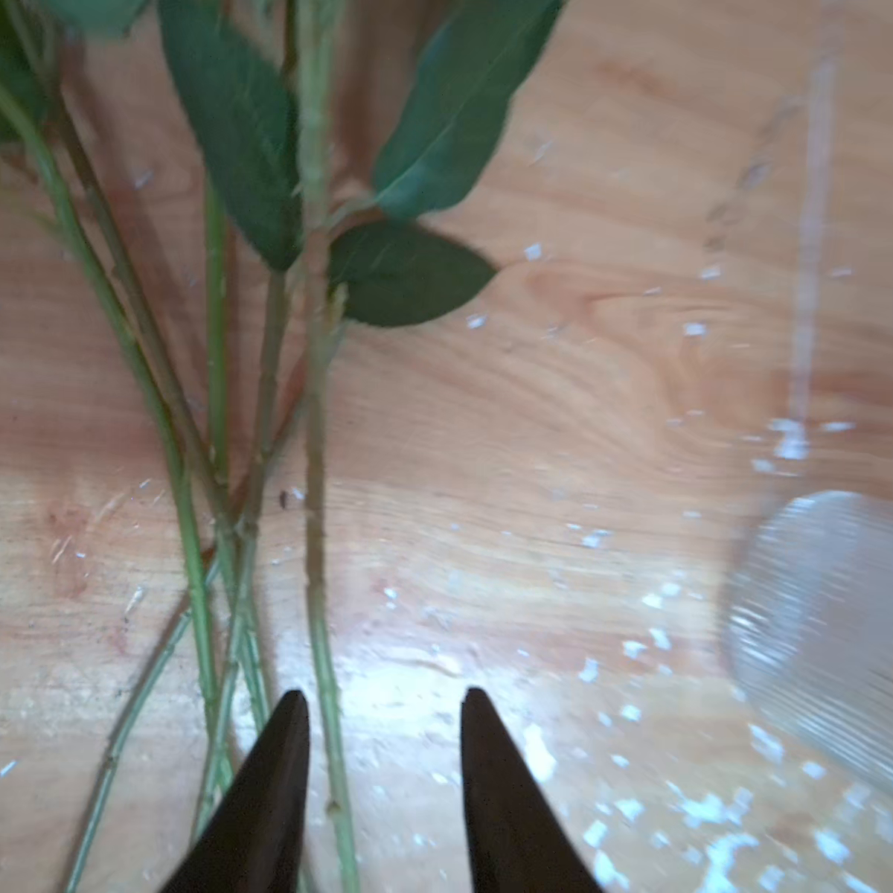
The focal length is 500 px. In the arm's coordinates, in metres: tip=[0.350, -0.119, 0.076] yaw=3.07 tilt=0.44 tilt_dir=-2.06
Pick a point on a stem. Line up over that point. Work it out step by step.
Stem: at (341, 807)
Spot straight below the gripper: (336, 589)
Offset right in the image ≈ 0.001 m
Offset up in the image ≈ -0.069 m
Image right, in the arm's axes = (cos(yaw), sin(yaw)) = (cos(3.07), sin(3.07)) = (-0.997, 0.072)
Image up, in the arm's axes = (-sin(yaw), cos(yaw)) = (-0.072, -0.997)
Move = offset right × image right + offset up × image up = 0.001 × (-0.997, 0.072) + (-0.069) × (-0.072, -0.997) = (0.004, 0.069) m
New position = tip + move = (0.350, -0.119) + (0.004, 0.069) = (0.354, -0.050) m
Length of the move = √(0.004² + 0.069²) = 0.069 m
Lined up already (within 0.02 m)? 0.069 ≥ 0.02, so no
